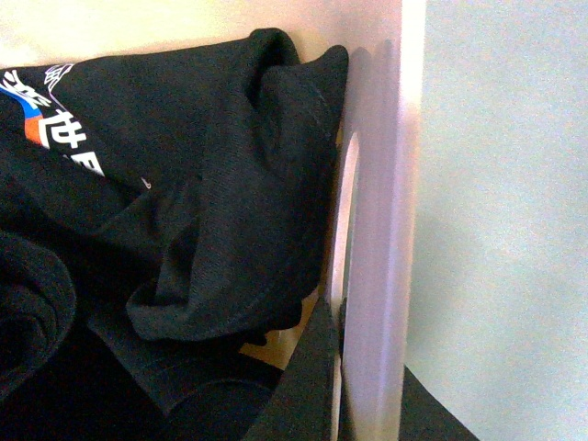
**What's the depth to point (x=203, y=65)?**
about 178 mm

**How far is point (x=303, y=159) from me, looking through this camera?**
about 116 mm

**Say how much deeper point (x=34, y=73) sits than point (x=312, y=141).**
about 106 mm

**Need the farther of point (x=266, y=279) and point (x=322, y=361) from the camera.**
point (x=266, y=279)

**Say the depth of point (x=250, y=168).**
about 112 mm

